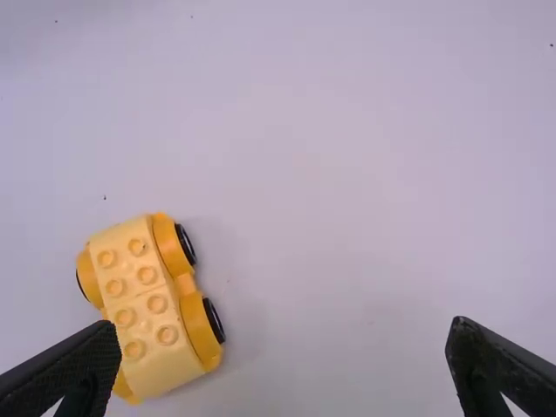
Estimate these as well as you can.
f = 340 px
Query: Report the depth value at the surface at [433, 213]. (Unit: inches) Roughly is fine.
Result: 9 in.
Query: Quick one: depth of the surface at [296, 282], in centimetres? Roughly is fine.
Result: 21 cm.
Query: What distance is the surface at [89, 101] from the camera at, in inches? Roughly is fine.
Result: 10 in.
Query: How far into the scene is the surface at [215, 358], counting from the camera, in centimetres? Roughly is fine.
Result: 18 cm.
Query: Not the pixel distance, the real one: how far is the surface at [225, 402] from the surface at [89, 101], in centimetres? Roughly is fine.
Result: 23 cm.
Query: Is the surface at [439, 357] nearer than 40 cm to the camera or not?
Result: Yes.
